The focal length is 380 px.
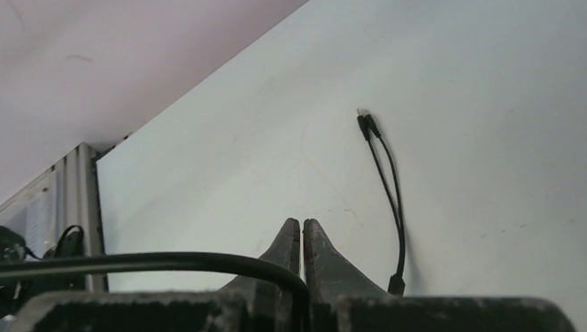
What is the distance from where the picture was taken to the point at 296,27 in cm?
59.9

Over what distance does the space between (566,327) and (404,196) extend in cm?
34.5

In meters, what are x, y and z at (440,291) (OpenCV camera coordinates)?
(0.121, 0.103, 0.305)

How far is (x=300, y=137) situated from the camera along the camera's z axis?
0.470 metres

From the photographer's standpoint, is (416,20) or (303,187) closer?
(303,187)

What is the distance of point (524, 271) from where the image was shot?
285mm

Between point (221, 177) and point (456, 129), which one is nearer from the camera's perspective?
point (456, 129)

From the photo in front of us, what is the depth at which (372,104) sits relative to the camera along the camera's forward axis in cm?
44.5

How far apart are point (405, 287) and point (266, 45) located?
43.3cm

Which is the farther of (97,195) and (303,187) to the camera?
(97,195)

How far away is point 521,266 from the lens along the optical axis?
288mm

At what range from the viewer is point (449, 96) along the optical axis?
0.402 metres

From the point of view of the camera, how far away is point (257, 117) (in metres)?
0.527

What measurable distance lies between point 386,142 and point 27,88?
0.573 m

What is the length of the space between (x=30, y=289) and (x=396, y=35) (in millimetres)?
538

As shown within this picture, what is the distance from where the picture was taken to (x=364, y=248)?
0.356 m

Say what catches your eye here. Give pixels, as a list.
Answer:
- thin black cable (119, 264)

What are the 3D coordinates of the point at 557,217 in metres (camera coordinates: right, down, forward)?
(0.211, 0.041, 0.295)
